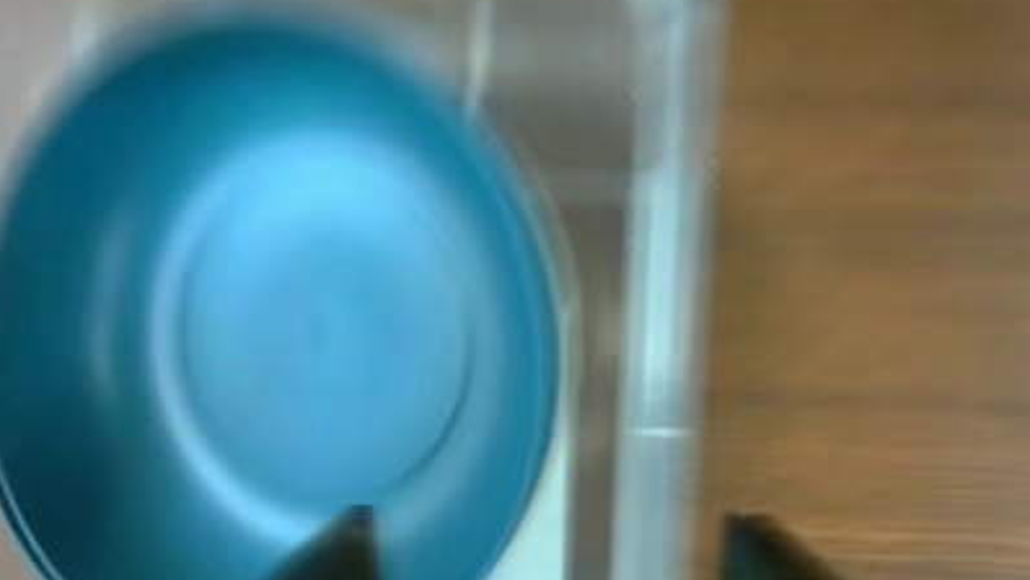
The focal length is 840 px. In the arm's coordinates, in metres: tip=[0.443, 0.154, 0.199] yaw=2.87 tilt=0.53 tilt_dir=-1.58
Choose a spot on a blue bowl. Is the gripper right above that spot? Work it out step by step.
Blue bowl: pixel (265, 317)
Spot straight below the gripper: (661, 381)
Gap right in the image ≈ -0.146 m
Gap up in the image ≈ 0.022 m
Image right, in the arm's axes = (cos(yaw), sin(yaw)) = (cos(2.87), sin(2.87)) = (-0.963, 0.268)
Image up, in the arm's axes = (-sin(yaw), cos(yaw)) = (-0.268, -0.963)
Move = gap right * image right + gap up * image up = -0.146 * (-0.963, 0.268) + 0.022 * (-0.268, -0.963) = (0.135, -0.060) m
Target = tip + move = (0.443, 0.154) + (0.135, -0.060) = (0.578, 0.094) m
Distance to move = sqrt(0.135^2 + (-0.060)^2) = 0.148 m
Lined up (within 0.02 m)? 0.148 >= 0.02, so no
